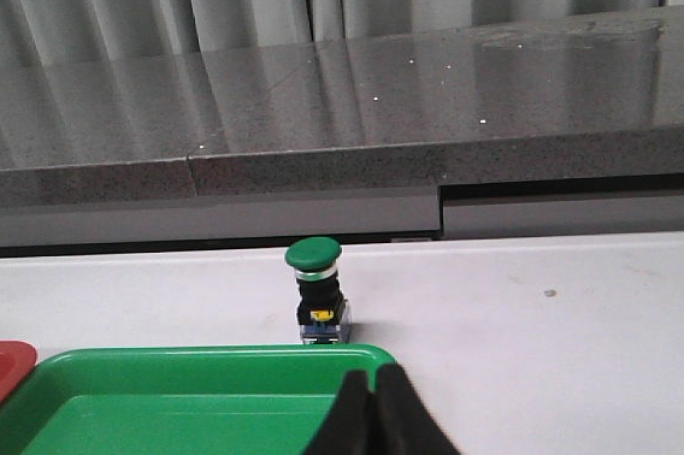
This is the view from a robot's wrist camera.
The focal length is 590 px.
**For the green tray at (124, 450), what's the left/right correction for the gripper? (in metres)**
Around 0.152m left.

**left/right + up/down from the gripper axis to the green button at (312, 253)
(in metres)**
It's 0.043m left and 0.070m down in the gripper's frame.

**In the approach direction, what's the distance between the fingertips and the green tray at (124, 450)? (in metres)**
About 0.197m.

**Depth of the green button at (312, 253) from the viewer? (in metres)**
The green button at (312, 253) sits about 0.398m away.

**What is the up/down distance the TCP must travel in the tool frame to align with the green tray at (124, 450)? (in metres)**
0.169m down relative to the gripper axis.

